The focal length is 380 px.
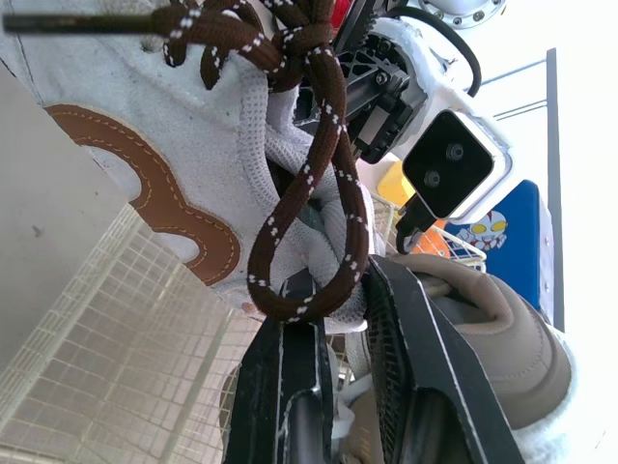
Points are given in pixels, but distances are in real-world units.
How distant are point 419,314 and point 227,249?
0.08m

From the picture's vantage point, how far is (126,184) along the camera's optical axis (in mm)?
125

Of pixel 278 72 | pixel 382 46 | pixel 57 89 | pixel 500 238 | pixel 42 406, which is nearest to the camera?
pixel 278 72

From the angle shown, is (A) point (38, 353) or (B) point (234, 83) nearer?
(B) point (234, 83)

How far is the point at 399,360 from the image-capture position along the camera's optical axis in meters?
0.07

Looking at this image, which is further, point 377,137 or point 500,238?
point 500,238

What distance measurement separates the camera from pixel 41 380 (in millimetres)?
271

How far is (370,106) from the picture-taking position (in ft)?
0.57

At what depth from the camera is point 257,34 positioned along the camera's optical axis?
6.5 cm

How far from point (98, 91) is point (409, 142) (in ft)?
0.47

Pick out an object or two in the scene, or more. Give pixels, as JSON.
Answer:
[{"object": "brown laces", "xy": [309, 194]}]

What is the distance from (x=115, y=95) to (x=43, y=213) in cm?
23.3

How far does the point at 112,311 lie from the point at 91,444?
100mm

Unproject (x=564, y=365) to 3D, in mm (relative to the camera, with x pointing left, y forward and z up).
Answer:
(-130, 188, -65)

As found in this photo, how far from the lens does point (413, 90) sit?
17.3 centimetres

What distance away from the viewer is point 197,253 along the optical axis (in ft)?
0.46

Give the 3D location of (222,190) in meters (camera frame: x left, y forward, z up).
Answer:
(0.024, 0.108, 0.013)

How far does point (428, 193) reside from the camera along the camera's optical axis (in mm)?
192
